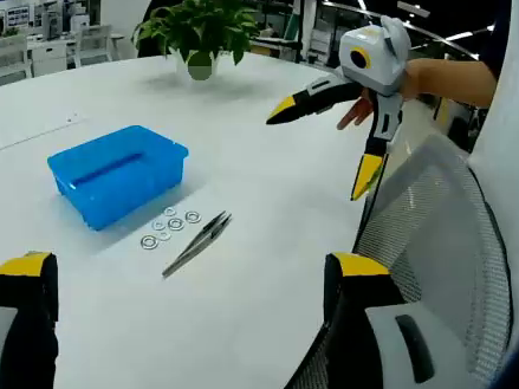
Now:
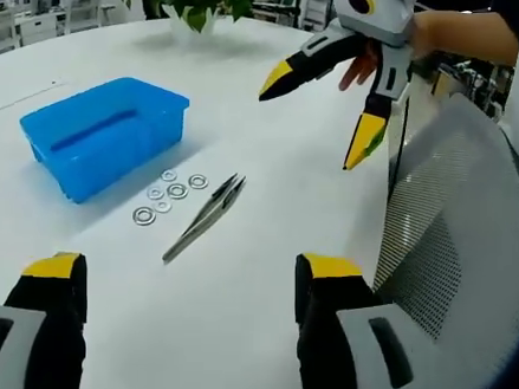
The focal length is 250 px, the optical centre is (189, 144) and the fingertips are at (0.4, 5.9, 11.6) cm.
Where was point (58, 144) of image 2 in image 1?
[78, 180]
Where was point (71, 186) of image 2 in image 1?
[91, 216]
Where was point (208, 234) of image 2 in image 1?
[198, 258]
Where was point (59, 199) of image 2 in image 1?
[80, 226]
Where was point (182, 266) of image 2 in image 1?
[178, 282]
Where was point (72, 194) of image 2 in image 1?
[92, 223]
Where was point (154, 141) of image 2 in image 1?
[158, 183]
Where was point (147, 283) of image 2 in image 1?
[149, 293]
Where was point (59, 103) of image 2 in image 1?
[81, 146]
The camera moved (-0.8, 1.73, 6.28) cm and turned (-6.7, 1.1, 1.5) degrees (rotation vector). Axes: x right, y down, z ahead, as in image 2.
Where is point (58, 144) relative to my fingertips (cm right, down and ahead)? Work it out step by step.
Match in image 1: (78, 180)
Lens distortion: too large to triangulate
Depth by eye ≈ 28.2 cm
Right of the camera ≈ -16.4 cm
Down from the camera ≈ 0.0 cm
From the fingertips = (right, down, depth) - fingertips = (-16.4, 0.0, 28.2) - (0.4, 5.9, 11.6) = (-16.8, -5.9, 16.6) cm
Is that point where the fingertips would close? no
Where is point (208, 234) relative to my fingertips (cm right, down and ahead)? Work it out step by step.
Match in image 1: (198, 258)
Lens distortion: too large to triangulate
Depth by eye ≈ 20.0 cm
Right of the camera ≈ 1.6 cm
Down from the camera ≈ 7.5 cm
From the fingertips = (right, down, depth) - fingertips = (1.6, 7.5, 20.0) - (0.4, 5.9, 11.6) = (1.2, 1.6, 8.4) cm
Is that point where the fingertips would close? no
